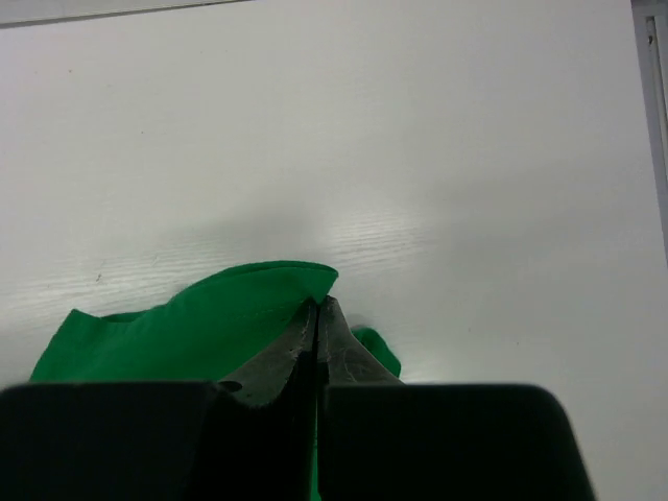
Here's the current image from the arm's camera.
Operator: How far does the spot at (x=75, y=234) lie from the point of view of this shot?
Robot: 305 millimetres
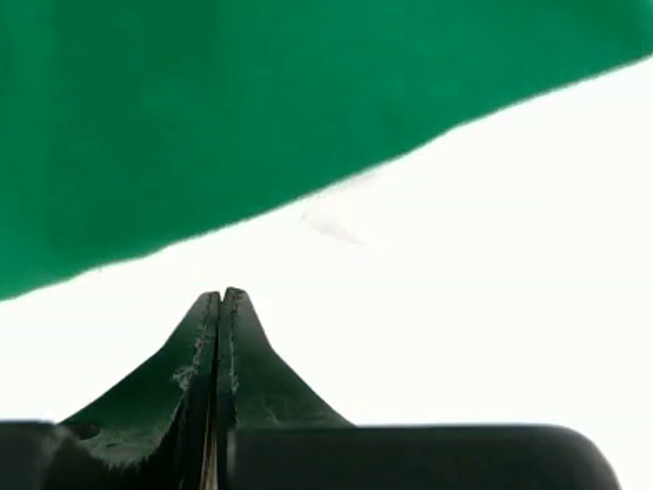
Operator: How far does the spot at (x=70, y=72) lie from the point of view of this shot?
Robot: 129 millimetres
